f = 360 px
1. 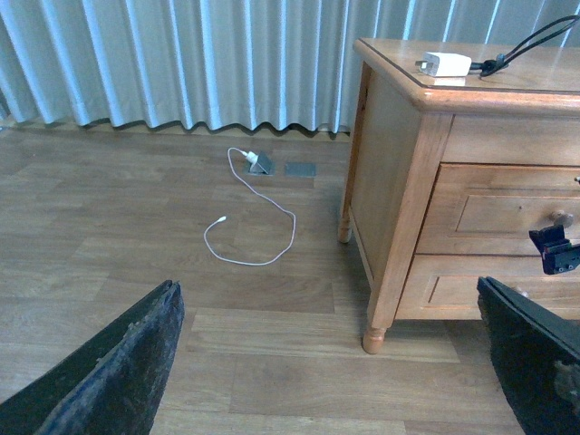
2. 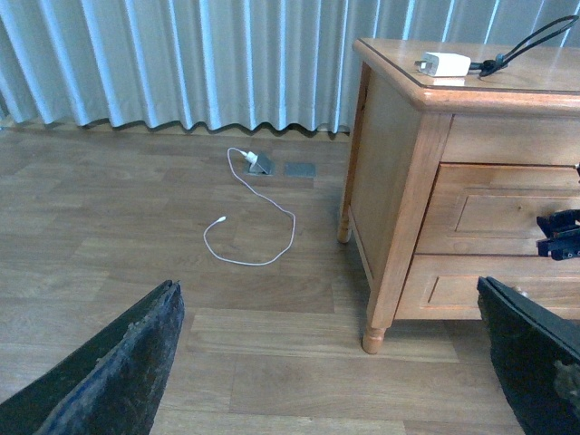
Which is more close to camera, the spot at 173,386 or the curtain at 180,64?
the spot at 173,386

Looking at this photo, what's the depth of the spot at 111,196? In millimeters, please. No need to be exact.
~1227 mm

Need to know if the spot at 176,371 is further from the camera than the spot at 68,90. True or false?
false

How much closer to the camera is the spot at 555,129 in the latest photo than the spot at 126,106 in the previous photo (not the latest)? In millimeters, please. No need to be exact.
1238 mm

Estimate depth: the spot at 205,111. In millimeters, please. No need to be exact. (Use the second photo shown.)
~1690 mm

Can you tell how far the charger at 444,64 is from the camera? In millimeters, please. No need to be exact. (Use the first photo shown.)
~437 mm

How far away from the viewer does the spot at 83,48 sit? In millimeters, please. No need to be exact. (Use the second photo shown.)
~1516 mm

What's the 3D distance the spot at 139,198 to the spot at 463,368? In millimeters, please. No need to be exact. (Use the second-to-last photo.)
~1059 mm

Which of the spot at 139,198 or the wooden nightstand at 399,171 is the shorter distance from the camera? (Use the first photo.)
the wooden nightstand at 399,171

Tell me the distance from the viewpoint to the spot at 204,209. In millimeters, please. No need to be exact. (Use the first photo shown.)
~1160 mm

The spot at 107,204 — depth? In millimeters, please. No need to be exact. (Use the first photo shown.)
~1179 mm

